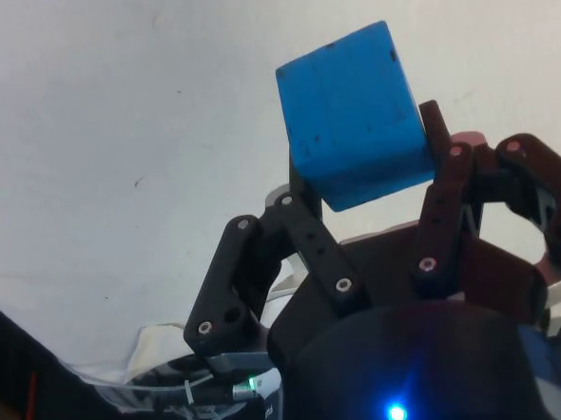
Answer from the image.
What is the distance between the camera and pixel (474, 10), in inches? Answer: 17.1in, roughly.
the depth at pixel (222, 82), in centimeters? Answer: Around 46.0cm.
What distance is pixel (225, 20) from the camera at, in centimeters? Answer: Estimated at 41.8cm.
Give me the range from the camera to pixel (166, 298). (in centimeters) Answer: About 71.3cm.
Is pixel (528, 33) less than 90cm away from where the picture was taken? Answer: Yes
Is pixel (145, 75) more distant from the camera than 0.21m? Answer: Yes
